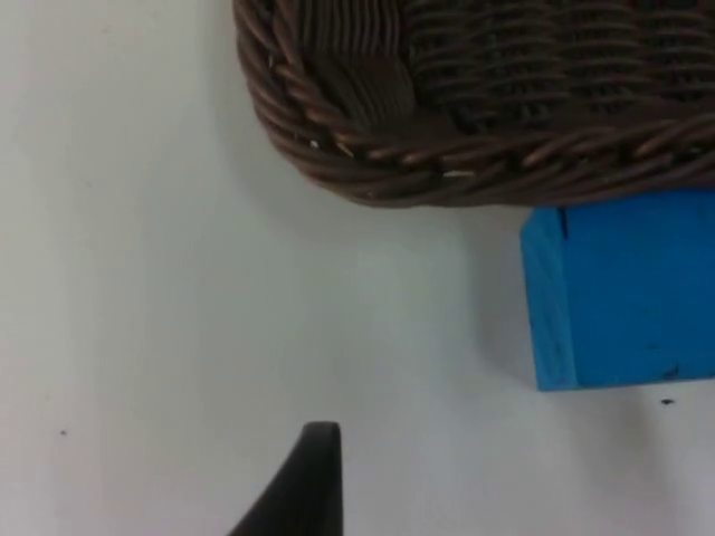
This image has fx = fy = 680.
In camera coordinates, the blue cube located at (619, 292) has a depth of 156 mm.
In camera coordinates, the surface at (126, 304) has a depth of 213 mm.
In camera coordinates, the surface at (663, 457) has a depth of 195 mm.
In camera coordinates, the surface at (291, 26) has a depth of 155 mm.
In camera coordinates, the surface at (43, 341) has a depth of 212 mm.
In camera coordinates, the surface at (264, 433) has a depth of 203 mm.
